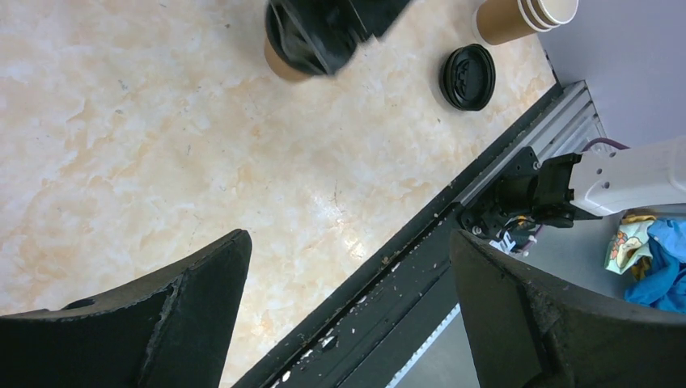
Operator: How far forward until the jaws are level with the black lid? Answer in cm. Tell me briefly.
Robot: 38.3 centimetres.
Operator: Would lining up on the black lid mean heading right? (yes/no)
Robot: Yes.
